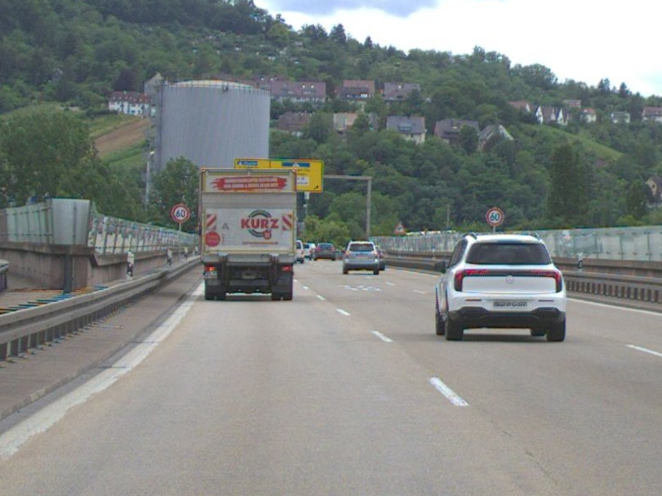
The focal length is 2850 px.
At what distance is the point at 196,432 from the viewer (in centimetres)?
2251

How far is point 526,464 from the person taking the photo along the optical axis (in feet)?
63.7

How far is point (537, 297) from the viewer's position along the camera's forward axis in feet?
141

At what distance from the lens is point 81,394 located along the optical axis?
90.4 feet

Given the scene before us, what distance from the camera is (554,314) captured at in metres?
43.2

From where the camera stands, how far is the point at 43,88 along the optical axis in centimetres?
2893

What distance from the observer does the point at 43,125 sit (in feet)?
95.3

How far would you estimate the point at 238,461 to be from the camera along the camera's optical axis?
19.5 metres

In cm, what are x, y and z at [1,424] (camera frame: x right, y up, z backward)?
(-261, -138, -2261)

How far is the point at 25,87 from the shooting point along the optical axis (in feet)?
95.3
